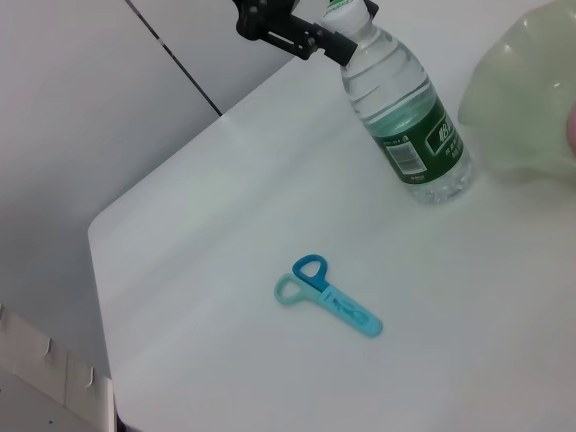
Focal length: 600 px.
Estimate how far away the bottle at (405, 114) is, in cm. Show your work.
True size ≈ 17.9 cm
Endpoints: (330, 4), (459, 193)
Apparent size = √((459 − 330)² + (193 − 4)²) = 229 px
Distance from the camera = focal length × true size ÷ apparent size = 600 × 17.9 ÷ 229 = 46.9 cm
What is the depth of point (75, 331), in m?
0.916
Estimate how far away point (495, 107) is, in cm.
47.8
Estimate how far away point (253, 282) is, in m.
0.554
